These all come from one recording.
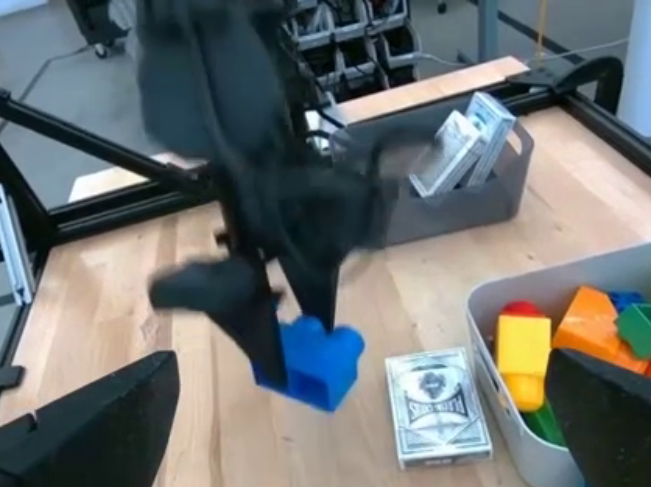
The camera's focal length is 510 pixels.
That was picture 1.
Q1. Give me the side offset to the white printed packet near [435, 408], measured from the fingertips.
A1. Right: 8.1 cm.

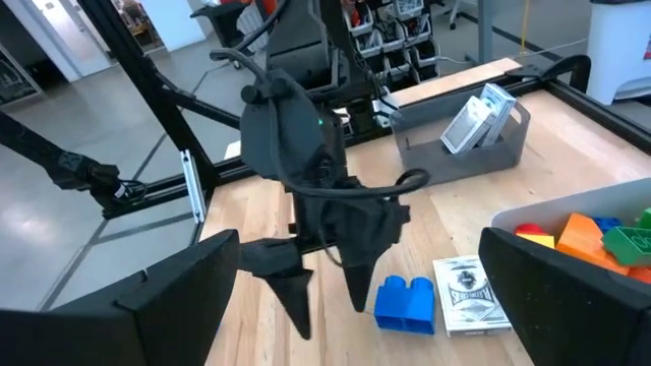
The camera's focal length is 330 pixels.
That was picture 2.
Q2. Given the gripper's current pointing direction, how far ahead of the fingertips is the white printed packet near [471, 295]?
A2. ~20.3 cm.

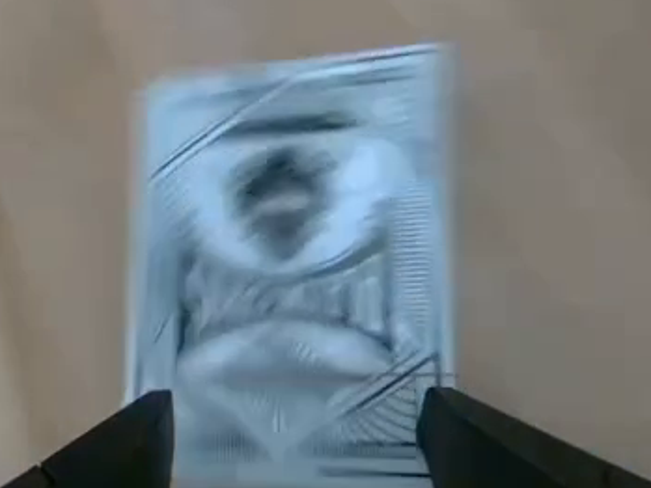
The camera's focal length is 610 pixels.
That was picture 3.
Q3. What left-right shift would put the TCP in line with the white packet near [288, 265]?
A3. Left: 0.1 cm.

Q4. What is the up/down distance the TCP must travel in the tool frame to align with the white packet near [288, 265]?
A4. Up: 2.2 cm.

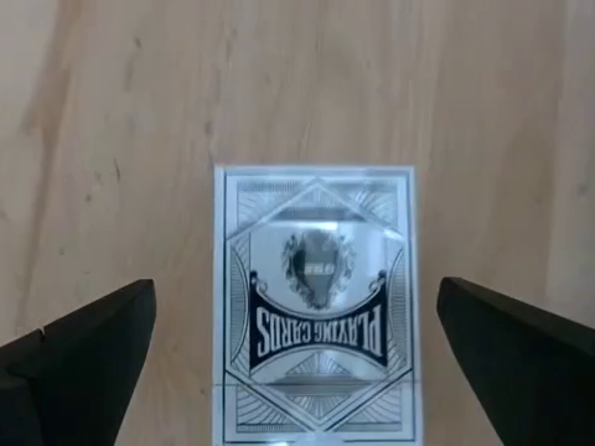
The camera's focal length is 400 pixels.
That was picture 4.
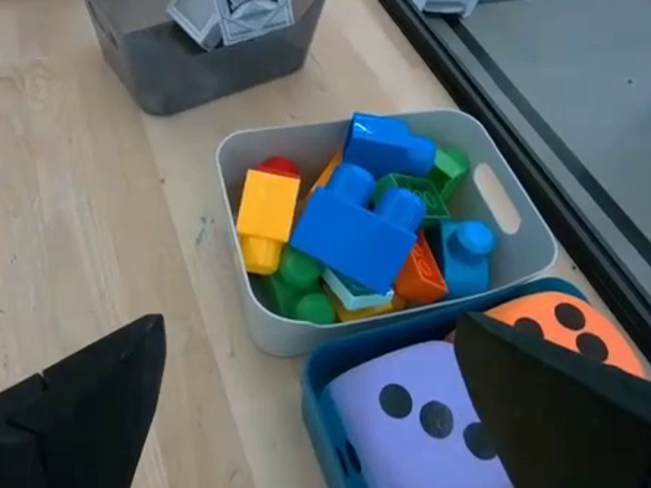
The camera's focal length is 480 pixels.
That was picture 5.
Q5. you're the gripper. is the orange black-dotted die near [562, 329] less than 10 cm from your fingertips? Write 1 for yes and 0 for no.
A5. 0

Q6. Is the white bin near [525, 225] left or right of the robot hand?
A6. Right.

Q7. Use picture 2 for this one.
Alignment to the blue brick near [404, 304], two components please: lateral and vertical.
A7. Right: 7.5 cm and down: 19.8 cm.

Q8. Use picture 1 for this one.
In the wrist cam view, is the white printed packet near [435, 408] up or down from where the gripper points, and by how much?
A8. Down: 16.5 cm.

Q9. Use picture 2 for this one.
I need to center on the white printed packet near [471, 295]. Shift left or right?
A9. Right.

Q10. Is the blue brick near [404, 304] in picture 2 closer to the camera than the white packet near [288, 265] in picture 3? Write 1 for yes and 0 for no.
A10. 0

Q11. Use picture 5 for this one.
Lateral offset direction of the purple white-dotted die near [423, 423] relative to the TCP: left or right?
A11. Right.

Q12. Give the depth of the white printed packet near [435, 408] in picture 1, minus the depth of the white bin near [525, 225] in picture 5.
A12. 6.8 cm.

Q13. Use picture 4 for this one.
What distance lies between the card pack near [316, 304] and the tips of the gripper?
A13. ~1.8 cm.

